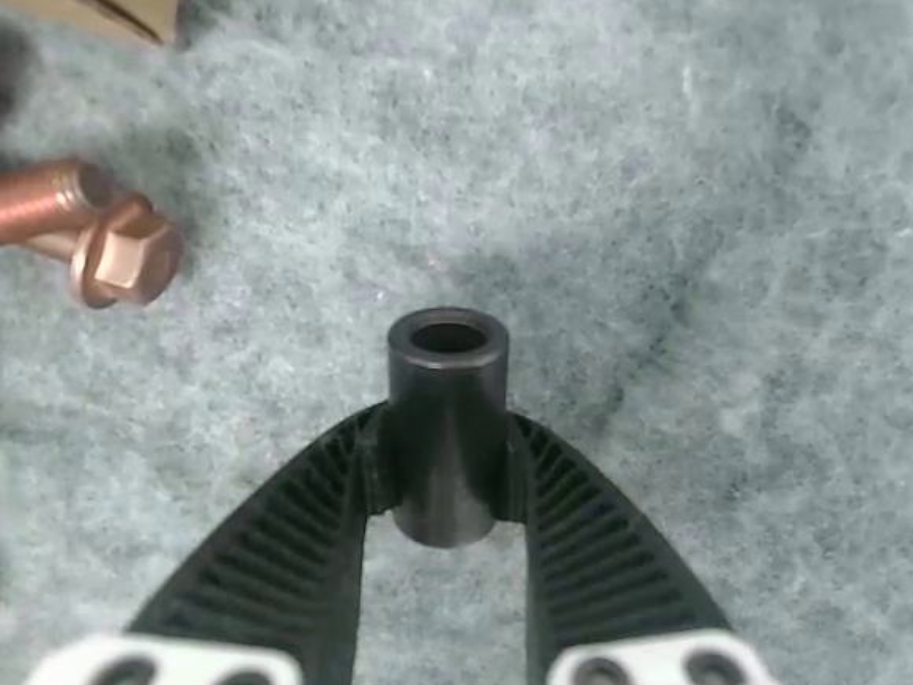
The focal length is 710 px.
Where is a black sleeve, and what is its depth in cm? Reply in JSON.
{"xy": [449, 411], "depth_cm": 10.7}
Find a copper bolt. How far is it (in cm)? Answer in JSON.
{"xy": [93, 238], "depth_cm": 11.1}
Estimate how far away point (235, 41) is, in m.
0.126
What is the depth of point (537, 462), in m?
0.114
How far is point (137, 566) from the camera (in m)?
0.134
